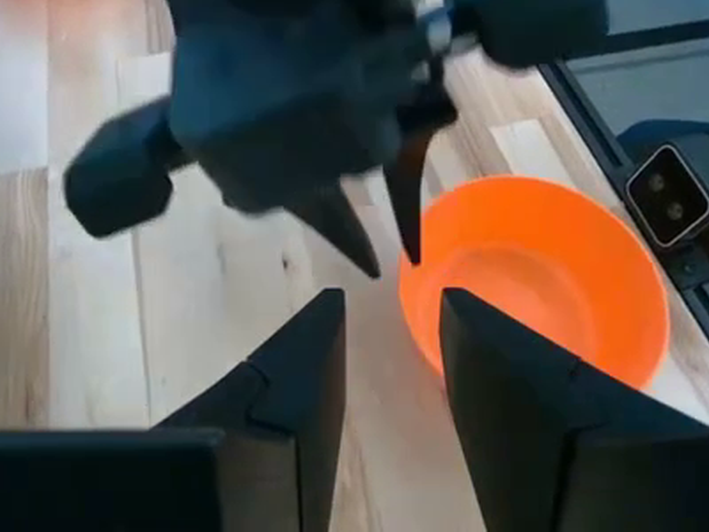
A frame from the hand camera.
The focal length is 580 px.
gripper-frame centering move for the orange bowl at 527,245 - 84 millimetres right; 59 millimetres down
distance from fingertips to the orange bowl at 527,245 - 205 millimetres
